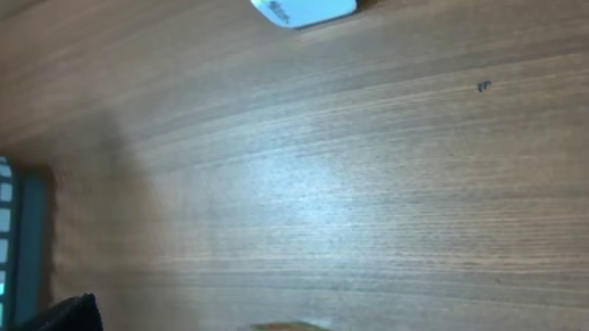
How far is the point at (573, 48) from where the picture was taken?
The picture puts the point at (573, 48) at a depth of 0.339m.

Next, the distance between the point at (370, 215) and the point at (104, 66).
The direct distance between the point at (370, 215) and the point at (104, 66) works out to 0.419m.

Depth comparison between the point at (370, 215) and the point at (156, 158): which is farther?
Of the pair the point at (370, 215) and the point at (156, 158), the one farther out is the point at (156, 158).

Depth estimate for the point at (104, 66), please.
Relative to the camera, the point at (104, 66) sits at a depth of 0.663m.

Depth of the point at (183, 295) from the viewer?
In camera coordinates, the point at (183, 295) has a depth of 0.528m.

